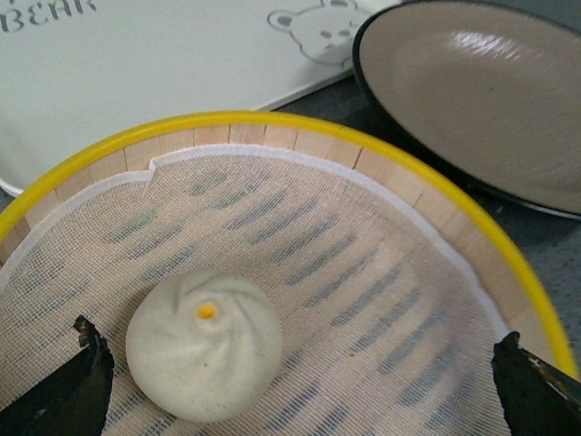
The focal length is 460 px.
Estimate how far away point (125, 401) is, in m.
0.166
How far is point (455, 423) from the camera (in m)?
0.175
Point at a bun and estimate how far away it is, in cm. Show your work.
Pixel: (204, 346)
Edge pixels: (156, 405), (253, 284)
Size in pixels = √((253 − 156)² + (405 − 284)²) = 155 px
Actual size ≈ 5.3 cm
Depth = focal length × actual size ÷ size in pixels = 460 × 5.3 ÷ 155 = 15.7 cm
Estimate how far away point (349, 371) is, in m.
0.184
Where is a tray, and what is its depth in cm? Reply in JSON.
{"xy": [122, 65], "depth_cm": 33.4}
